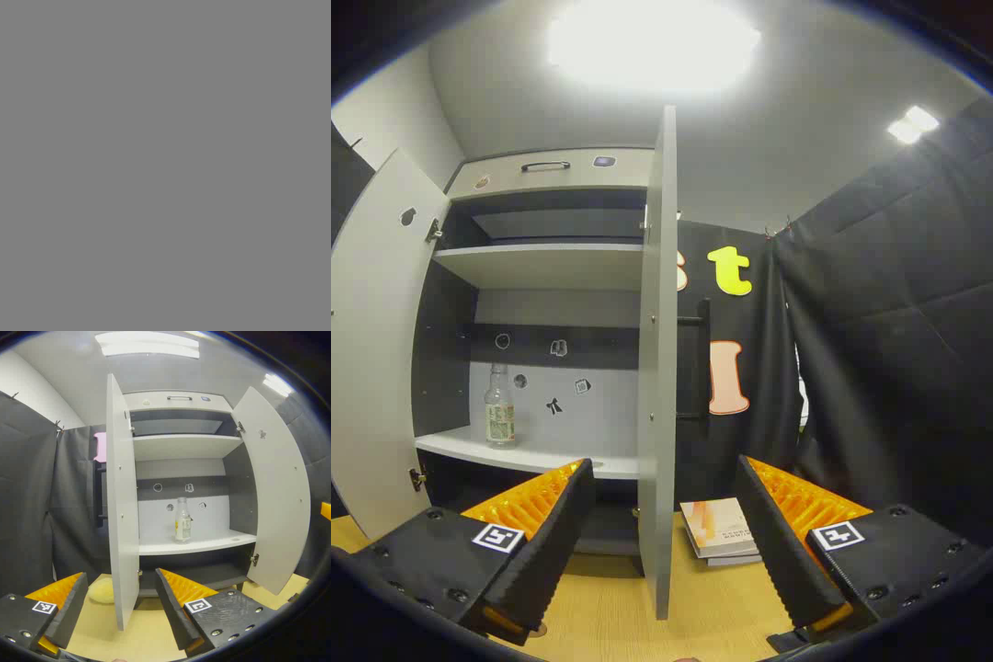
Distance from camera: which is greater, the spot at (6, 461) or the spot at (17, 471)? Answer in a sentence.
From the camera's viewpoint, the farther of the spot at (6, 461) and the spot at (17, 471) is the spot at (17, 471).
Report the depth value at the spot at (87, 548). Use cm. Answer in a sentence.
By my estimate, the spot at (87, 548) is 85.8 centimeters from the camera.
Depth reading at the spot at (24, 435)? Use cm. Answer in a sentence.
The z-distance from the camera to the spot at (24, 435) is 57.9 centimeters.
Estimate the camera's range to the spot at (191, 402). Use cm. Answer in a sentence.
The distance from the camera to the spot at (191, 402) is 53.8 centimeters.
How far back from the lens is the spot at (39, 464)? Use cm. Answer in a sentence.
Seen from the camera, the spot at (39, 464) lies at a depth of 75.1 centimeters.
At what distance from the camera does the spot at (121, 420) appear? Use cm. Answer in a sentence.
The spot at (121, 420) lies at roughly 31.9 centimeters from the camera.
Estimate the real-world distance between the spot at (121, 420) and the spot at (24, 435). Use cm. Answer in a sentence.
The distance of the spot at (121, 420) from the spot at (24, 435) is about 91.6 centimeters.
